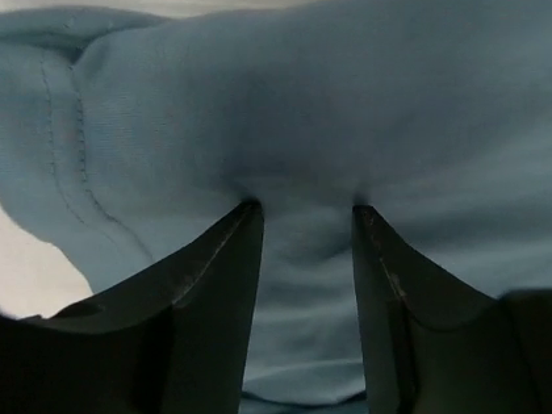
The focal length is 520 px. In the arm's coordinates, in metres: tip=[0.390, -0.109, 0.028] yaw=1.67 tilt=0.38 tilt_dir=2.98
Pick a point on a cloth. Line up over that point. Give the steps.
Cloth: pixel (543, 116)
Where the gripper would land: (306, 214)
Gap right in the image ≈ 0.062 m
Gap up in the image ≈ 0.033 m
Image right, in the arm's axes = (cos(yaw), sin(yaw)) = (cos(1.67), sin(1.67)) = (-0.099, 0.995)
Image up, in the arm's axes = (-sin(yaw), cos(yaw)) = (-0.995, -0.099)
Move = gap right × image right + gap up × image up = 0.062 × (-0.099, 0.995) + 0.033 × (-0.995, -0.099) = (-0.039, 0.058) m
Goal = tip + move = (0.390, -0.109) + (-0.039, 0.058) = (0.351, -0.051) m
Length of the move = √((-0.039)² + 0.058²) = 0.070 m
Lined up before the move (within 0.02 m)? 0.070 ≥ 0.02, so no
